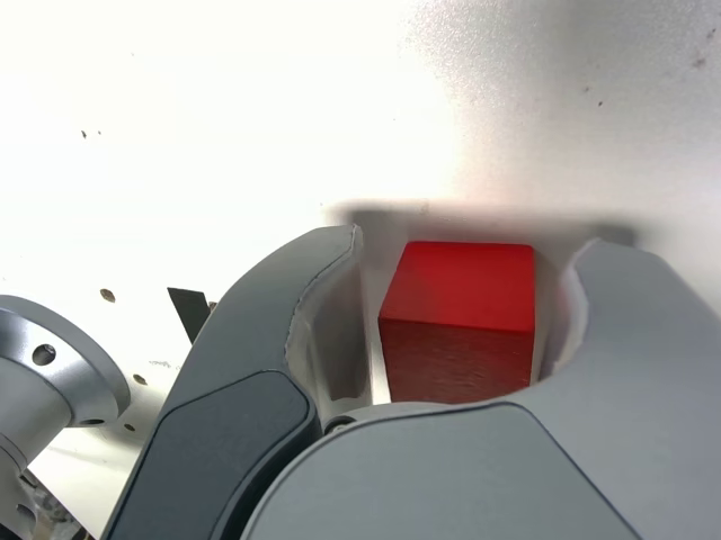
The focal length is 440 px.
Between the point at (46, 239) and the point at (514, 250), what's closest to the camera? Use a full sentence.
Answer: The nearer to the camera, of the point at (46, 239) and the point at (514, 250), is the point at (514, 250).
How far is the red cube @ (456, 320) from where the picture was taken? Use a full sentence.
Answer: The red cube @ (456, 320) is at a depth of 115 mm.
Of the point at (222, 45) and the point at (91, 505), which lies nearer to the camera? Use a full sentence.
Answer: Of the point at (91, 505) and the point at (222, 45), the one nearer the lens is the point at (222, 45).
